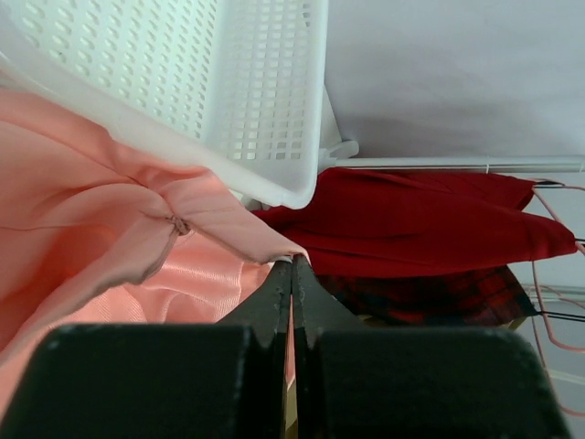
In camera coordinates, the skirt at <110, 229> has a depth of 18.5 cm.
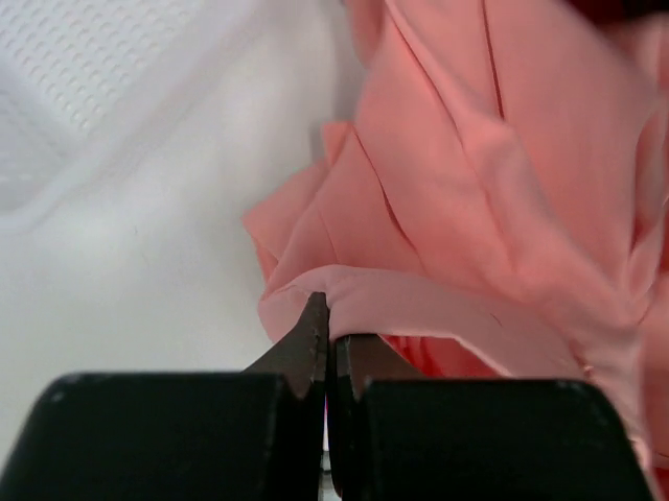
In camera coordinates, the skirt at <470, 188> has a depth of 25.2 cm.
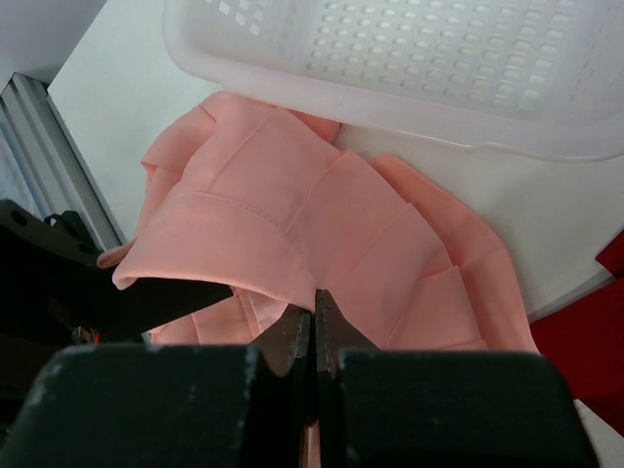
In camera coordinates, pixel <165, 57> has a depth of 37.3 cm.
